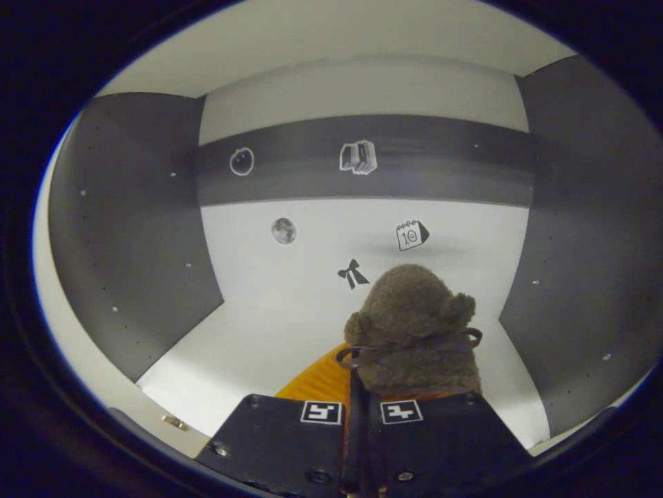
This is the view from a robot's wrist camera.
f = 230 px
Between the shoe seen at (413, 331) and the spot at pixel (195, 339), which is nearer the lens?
The shoe seen at (413, 331).

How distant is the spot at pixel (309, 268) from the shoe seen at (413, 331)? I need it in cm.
22.4 cm.

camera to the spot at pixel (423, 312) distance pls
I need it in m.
0.111 m.

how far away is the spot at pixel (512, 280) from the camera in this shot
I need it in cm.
23.7 cm.

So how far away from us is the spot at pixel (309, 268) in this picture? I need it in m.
0.312 m.

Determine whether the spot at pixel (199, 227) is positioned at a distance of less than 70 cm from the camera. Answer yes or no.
Yes.

